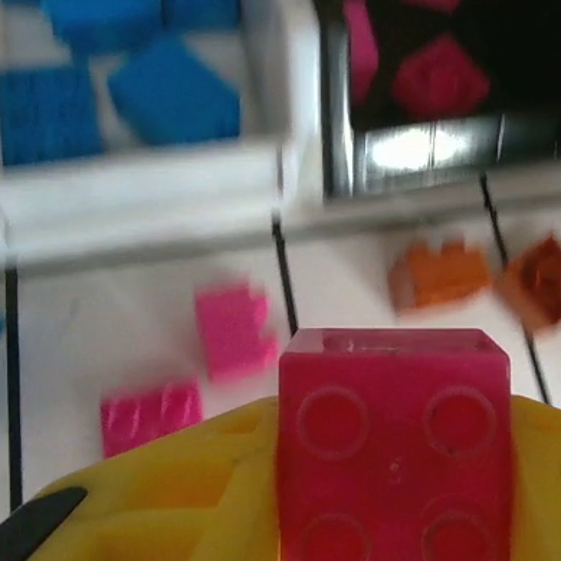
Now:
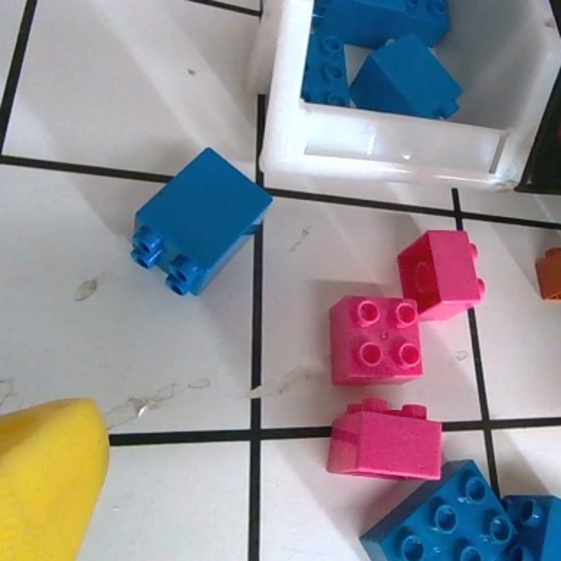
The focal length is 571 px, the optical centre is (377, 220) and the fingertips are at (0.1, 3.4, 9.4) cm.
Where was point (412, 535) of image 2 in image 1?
out of view
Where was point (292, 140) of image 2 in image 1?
out of view
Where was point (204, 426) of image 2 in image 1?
out of view
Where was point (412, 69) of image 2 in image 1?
[164, 82]
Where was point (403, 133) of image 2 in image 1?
[136, 176]
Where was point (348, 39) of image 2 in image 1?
[95, 51]
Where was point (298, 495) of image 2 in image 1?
out of view
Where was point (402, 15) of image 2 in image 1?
[152, 11]
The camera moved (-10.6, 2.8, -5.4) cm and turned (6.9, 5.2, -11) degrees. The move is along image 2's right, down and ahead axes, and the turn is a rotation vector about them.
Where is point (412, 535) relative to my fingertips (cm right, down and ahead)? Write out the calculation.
In image 1: out of view, so can't triangulate
Estimated depth ≈ 19.3 cm
Right of the camera ≈ 1.2 cm
Down from the camera ≈ 10.8 cm
From the fingertips = (right, down, depth) − fingertips = (1.2, 10.8, 19.3) − (0.1, 3.4, 9.4) = (1.1, 7.4, 9.9) cm
Between the fingers? no
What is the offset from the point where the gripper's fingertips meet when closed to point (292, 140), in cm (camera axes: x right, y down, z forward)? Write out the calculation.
In image 1: out of view, so can't triangulate
Estimated depth ≈ 21.9 cm
Right of the camera = (x − centre x) × depth / focal length = (292 − 377) × 21.9 / 571 = -3.3 cm
Down from the camera = (y − centre y) × depth / focal length = (140 − 220) × 21.9 / 571 = -3.1 cm
From the fingertips = (right, down, depth) − fingertips = (-3.3, -3.1, 21.9) − (0.1, 3.4, 9.4) = (-3.4, -6.5, 12.5) cm
Between the fingers? no
